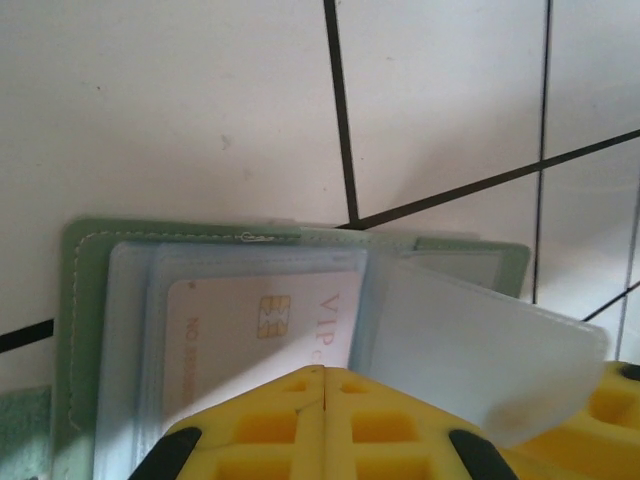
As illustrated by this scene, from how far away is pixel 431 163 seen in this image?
0.135m

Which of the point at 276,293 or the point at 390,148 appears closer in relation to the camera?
the point at 276,293

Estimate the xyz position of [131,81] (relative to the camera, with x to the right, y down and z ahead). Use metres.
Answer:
(-0.040, -0.035, 0.085)

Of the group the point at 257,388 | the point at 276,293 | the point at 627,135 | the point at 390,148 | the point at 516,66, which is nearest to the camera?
the point at 257,388

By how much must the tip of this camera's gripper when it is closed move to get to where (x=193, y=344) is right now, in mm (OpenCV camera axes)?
(-31, -10, 1)

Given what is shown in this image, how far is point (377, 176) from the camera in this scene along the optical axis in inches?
4.92

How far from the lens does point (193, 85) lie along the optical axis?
91 millimetres

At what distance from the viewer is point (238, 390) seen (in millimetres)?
103

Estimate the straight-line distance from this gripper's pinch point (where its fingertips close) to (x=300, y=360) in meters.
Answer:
0.018

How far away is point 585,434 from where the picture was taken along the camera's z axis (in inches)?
3.53

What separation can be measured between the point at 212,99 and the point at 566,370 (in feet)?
0.343

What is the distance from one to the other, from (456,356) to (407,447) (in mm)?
55

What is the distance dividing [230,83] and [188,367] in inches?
2.73

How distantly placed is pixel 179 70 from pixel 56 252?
0.159 ft

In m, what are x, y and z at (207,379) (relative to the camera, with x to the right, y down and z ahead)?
(-0.028, 0.034, 0.098)

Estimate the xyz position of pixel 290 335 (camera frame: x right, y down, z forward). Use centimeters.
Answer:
(-0.8, 2.5, 10.8)

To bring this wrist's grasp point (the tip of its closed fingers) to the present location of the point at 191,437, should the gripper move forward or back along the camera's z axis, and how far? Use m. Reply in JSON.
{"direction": "back", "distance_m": 0.033}

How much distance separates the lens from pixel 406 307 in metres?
0.120

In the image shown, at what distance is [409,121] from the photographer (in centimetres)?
12.6

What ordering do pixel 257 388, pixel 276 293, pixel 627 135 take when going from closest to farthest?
pixel 257 388 < pixel 276 293 < pixel 627 135

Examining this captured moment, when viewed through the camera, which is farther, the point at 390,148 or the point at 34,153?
the point at 390,148

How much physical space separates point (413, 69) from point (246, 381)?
10.4 centimetres

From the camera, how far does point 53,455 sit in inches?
3.61

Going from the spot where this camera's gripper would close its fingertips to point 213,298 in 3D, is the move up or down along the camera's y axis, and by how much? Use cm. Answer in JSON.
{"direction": "up", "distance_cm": 2.1}

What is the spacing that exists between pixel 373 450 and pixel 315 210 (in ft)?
0.232

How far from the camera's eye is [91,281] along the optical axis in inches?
3.47

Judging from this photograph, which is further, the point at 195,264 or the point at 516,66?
the point at 516,66
